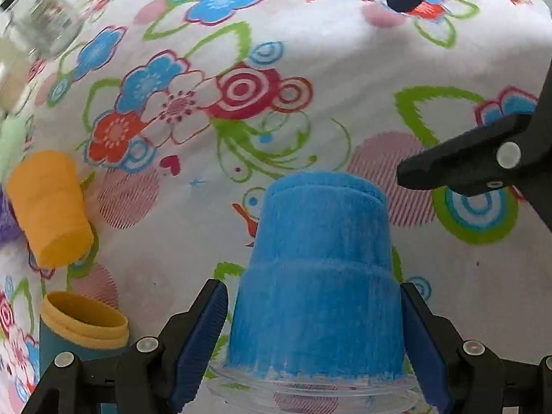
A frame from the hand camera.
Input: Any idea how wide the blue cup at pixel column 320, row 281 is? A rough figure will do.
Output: Something like 5 cm.
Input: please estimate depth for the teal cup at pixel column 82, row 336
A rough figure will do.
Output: Roughly 13 cm from the viewpoint.
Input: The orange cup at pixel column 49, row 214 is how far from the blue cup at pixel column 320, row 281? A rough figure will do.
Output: About 20 cm.
